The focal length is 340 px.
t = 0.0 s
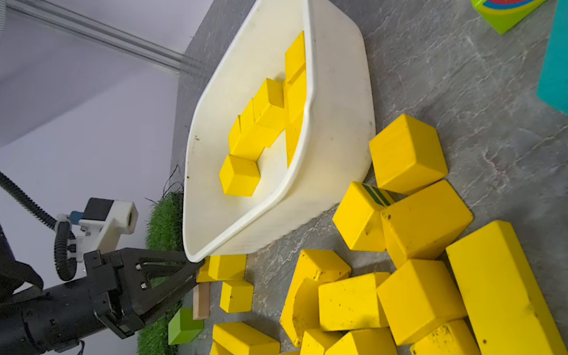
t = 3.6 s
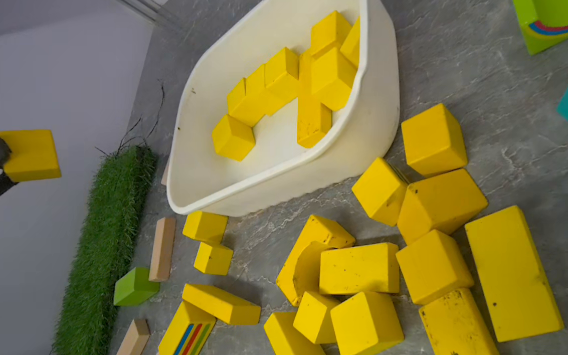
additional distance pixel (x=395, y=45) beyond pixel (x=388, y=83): 36 mm.
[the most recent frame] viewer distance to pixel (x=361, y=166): 244 mm.
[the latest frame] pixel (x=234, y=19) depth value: 531 mm.
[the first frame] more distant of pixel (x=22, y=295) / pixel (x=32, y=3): Pixel (x=32, y=3).
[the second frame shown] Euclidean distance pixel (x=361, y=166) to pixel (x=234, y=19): 371 mm.
